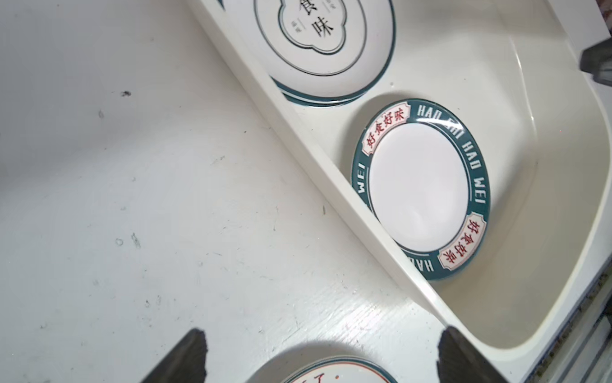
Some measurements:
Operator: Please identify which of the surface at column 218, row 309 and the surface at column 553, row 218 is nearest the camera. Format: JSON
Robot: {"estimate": "surface at column 218, row 309"}
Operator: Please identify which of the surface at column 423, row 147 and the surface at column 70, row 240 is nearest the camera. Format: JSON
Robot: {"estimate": "surface at column 70, row 240"}
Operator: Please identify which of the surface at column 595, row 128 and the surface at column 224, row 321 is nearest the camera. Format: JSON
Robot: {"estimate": "surface at column 224, row 321"}
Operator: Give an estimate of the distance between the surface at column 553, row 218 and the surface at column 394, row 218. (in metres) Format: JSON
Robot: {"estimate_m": 0.197}
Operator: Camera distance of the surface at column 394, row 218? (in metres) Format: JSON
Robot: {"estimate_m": 0.320}
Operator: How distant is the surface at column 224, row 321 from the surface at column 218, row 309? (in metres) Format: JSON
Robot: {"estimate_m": 0.011}
